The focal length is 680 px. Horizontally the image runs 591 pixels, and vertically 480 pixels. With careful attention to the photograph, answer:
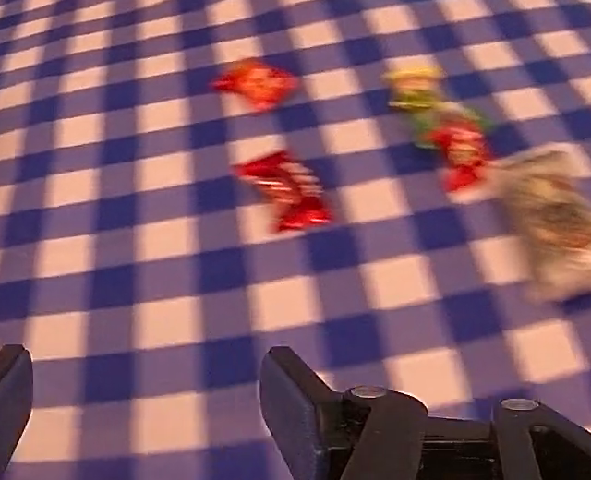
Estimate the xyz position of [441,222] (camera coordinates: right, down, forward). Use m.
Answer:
(0.076, -0.008, 0.351)

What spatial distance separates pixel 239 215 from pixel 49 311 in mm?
112

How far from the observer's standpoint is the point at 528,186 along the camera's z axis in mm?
334

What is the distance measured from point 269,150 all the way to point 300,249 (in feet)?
0.27

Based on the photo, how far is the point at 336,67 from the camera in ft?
1.48

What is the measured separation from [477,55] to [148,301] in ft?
0.89

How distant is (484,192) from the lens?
1.186 ft

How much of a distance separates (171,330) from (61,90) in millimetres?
233

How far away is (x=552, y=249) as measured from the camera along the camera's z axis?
1.005ft

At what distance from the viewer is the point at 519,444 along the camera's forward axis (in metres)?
0.08

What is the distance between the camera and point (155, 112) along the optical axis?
0.44 m

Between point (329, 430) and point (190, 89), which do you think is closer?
point (329, 430)

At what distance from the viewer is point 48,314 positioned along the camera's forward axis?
13.16 inches

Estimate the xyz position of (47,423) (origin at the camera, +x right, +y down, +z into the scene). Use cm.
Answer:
(-10.9, 8.5, 29.1)

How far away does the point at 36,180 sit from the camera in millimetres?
406

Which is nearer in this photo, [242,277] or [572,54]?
[242,277]

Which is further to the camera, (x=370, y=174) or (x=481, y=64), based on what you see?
(x=481, y=64)
